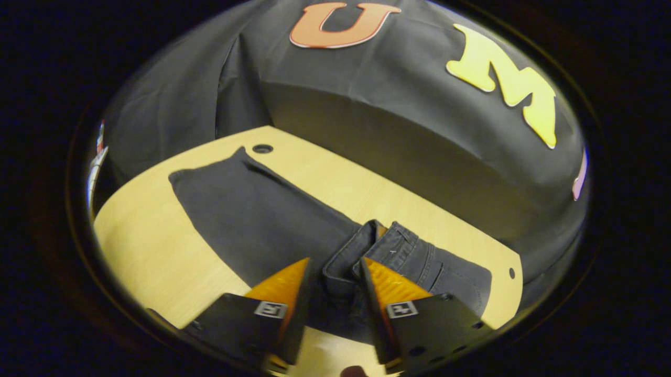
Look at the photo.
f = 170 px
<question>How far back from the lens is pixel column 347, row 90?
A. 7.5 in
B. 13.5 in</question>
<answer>B.</answer>
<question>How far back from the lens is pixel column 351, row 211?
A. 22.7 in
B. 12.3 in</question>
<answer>B.</answer>
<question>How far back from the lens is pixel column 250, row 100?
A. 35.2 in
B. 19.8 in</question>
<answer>B.</answer>
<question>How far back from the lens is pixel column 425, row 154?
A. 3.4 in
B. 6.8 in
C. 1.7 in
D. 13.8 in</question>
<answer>D.</answer>
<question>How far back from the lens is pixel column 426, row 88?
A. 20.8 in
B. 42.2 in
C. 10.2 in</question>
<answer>C.</answer>
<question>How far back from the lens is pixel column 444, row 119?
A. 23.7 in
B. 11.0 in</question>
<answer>B.</answer>
